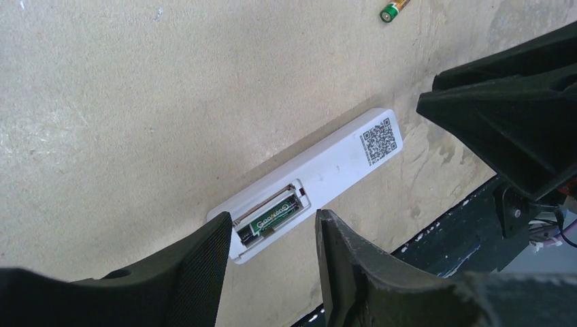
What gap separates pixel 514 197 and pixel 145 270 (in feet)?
1.26

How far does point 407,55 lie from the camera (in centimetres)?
23.3

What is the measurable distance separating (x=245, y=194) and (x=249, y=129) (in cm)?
4.1

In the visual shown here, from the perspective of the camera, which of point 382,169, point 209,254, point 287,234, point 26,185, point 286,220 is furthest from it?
point 382,169

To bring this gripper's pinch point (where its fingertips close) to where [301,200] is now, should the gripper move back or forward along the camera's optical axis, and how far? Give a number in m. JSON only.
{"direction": "forward", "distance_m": 0.046}

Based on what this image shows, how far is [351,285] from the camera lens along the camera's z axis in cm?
7.7

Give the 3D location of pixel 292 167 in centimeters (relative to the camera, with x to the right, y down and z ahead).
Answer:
(-0.1, 0.1, 19.0)

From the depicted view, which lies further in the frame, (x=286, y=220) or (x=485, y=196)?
(x=485, y=196)

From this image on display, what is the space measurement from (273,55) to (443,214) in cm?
23.5

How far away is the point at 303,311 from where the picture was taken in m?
0.24

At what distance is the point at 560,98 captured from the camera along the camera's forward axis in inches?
4.72

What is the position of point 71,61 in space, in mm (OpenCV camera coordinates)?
(-108, -51, 141)

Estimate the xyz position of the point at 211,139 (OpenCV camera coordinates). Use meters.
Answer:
(-0.050, -0.016, 0.179)

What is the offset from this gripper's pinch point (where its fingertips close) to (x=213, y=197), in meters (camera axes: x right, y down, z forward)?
(-0.043, -0.004, 0.039)

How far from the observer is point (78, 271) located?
161mm

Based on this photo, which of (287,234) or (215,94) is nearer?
(215,94)

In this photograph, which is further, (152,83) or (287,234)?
(287,234)

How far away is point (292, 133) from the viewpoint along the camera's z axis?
0.20 m

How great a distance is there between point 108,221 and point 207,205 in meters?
0.06

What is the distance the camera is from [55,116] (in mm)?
143

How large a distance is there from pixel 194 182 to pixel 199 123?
0.118 ft

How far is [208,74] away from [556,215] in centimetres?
42.8

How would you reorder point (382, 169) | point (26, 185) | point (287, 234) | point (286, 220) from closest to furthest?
point (26, 185) < point (286, 220) < point (287, 234) < point (382, 169)

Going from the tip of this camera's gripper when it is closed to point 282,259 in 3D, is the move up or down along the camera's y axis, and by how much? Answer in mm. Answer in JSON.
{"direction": "down", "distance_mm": 46}

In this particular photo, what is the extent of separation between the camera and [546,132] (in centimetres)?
13.6

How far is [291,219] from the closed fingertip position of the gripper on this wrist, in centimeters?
4.8

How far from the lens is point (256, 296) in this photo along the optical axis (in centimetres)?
21.7
